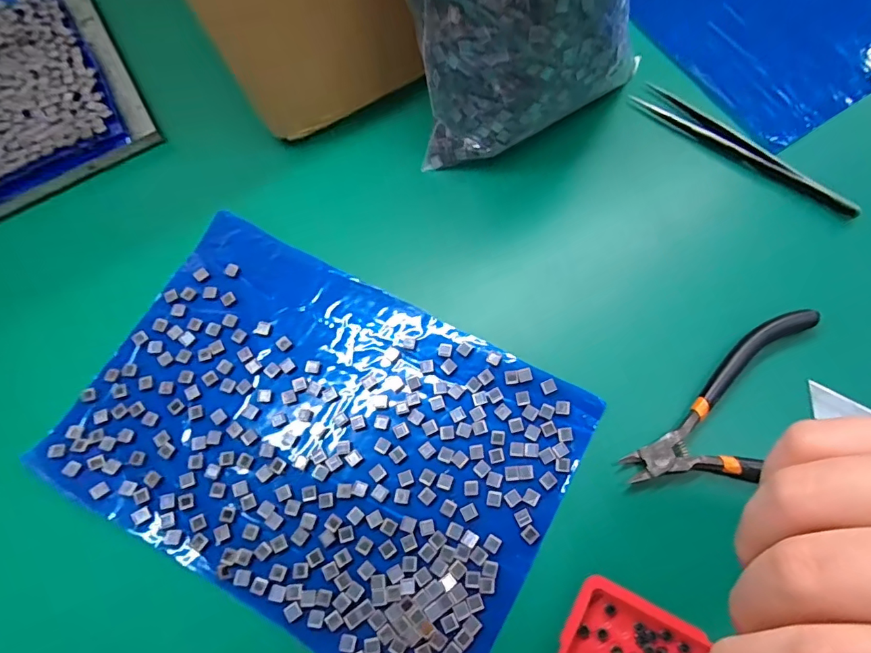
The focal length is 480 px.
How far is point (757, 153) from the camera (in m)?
0.25
